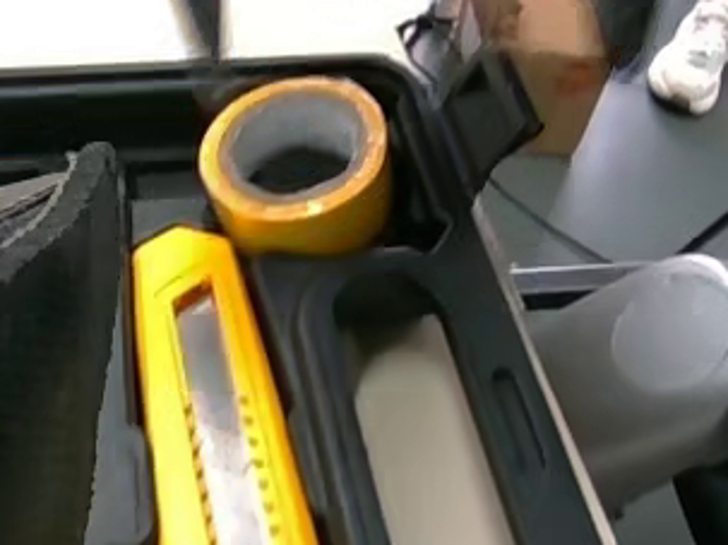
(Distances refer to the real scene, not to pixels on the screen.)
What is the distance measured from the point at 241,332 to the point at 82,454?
0.134 metres

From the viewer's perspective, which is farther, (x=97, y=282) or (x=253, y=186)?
(x=253, y=186)

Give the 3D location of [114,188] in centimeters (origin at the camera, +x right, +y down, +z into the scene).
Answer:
(-2.6, -0.9, 9.7)

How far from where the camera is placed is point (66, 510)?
79 millimetres

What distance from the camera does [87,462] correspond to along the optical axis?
8.6cm

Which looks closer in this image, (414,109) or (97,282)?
(97,282)

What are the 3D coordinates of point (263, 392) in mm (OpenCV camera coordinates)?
(-22, 27, 209)

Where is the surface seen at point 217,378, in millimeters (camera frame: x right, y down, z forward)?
(-32, 23, 210)

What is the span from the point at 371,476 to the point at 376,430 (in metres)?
0.023

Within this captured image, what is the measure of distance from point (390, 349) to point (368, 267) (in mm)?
21

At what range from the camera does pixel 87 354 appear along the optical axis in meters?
0.086

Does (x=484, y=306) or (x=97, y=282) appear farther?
(x=484, y=306)

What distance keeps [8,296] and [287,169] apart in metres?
0.185

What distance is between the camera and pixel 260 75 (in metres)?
0.264

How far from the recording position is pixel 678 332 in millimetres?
413

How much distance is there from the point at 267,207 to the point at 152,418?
0.190 feet

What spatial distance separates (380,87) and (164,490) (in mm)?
135

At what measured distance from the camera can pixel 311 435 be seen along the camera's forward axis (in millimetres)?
205

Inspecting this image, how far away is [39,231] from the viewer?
0.076 metres

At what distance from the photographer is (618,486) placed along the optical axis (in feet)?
1.426

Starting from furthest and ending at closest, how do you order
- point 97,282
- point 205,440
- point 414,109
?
point 414,109, point 205,440, point 97,282

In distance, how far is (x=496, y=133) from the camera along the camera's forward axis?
0.767 ft

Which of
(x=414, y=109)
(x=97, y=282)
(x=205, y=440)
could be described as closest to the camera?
(x=97, y=282)
